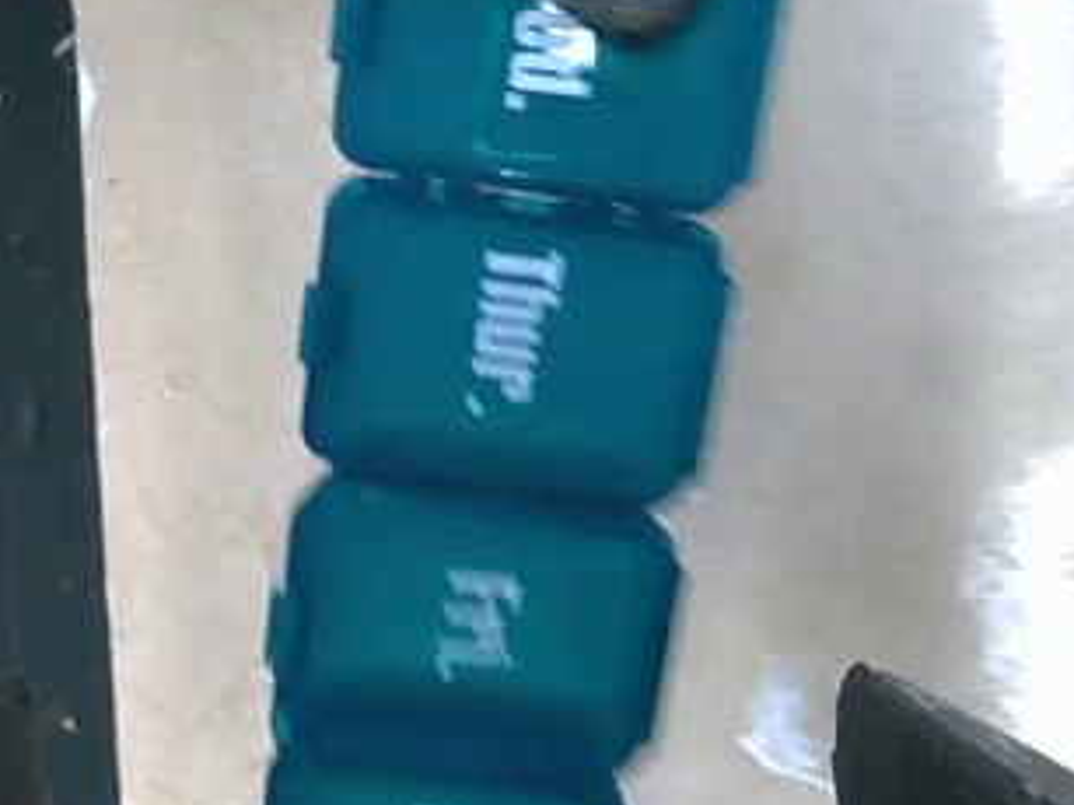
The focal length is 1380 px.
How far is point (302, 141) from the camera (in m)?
0.281
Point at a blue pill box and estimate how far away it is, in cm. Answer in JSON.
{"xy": [474, 78], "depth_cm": 12.7}
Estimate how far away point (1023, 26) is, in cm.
24.3
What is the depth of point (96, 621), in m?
0.301
